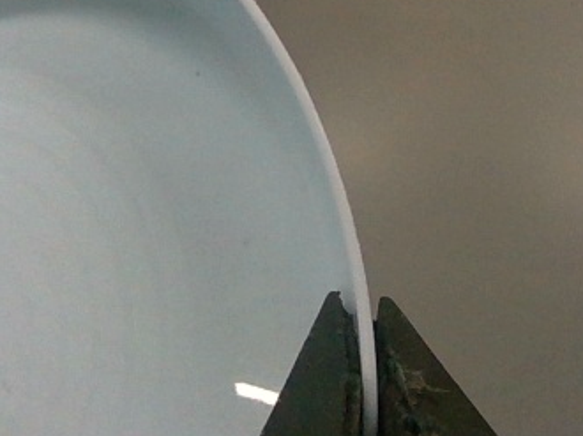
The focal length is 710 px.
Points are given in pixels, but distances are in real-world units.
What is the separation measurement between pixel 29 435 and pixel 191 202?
5.1cm

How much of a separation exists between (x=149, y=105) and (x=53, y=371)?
5.1cm

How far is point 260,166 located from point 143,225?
0.085 feet

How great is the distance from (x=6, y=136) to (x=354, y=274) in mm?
83

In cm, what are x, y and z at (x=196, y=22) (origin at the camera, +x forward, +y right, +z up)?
(11.8, -1.6, 3.3)

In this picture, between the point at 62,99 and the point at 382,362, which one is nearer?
the point at 382,362

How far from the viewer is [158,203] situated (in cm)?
12.6

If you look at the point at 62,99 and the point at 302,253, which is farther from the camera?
the point at 62,99

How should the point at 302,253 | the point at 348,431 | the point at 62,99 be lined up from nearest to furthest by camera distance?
the point at 348,431 → the point at 302,253 → the point at 62,99

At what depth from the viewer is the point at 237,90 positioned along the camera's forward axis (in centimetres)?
11.6

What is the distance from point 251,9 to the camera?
0.329ft

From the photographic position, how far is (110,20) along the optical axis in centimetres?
12.9

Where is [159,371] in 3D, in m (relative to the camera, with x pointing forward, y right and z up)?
(0.122, -0.022, -0.026)

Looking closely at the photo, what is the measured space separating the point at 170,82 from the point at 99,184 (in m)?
0.023

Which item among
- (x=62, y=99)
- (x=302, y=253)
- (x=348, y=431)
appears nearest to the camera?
(x=348, y=431)

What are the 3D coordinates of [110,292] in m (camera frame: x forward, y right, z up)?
(0.127, -0.032, -0.013)

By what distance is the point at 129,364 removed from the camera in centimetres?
12.4

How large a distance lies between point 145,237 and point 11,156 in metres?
0.035

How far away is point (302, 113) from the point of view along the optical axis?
3.92 inches

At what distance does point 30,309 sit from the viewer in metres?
0.132

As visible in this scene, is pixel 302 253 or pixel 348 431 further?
pixel 302 253

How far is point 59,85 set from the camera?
0.442 ft

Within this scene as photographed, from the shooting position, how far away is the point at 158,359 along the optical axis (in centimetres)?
12.2
